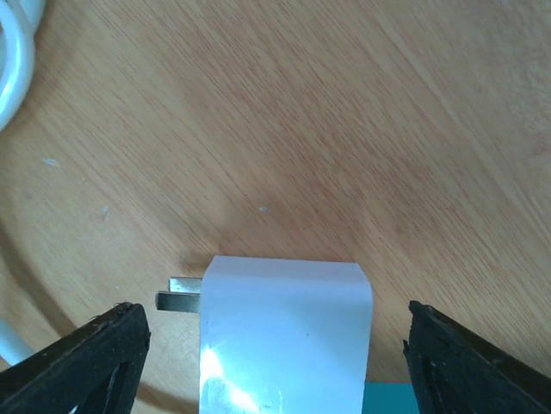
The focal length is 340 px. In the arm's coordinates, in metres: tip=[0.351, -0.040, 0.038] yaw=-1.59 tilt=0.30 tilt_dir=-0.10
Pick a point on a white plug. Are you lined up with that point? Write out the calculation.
White plug: at (285, 340)
Where the gripper would land: (274, 319)
Error right in the image ≈ 0.003 m
Error up in the image ≈ -0.006 m
Image right, in the arm's axes = (cos(yaw), sin(yaw)) = (cos(-1.59), sin(-1.59)) = (-0.019, -1.000)
Image up, in the arm's axes = (-sin(yaw), cos(yaw)) = (1.000, -0.019)
Move = error right × image right + error up × image up = 0.003 × (-0.019, -1.000) + (-0.006) × (1.000, -0.019) = (-0.006, -0.003) m
New position = tip + move = (0.351, -0.040) + (-0.006, -0.003) = (0.345, -0.043) m
Length of the move = √((-0.006)² + (-0.003)²) = 0.007 m
Lined up (within 0.02 m)? 0.007 < 0.02, so yes
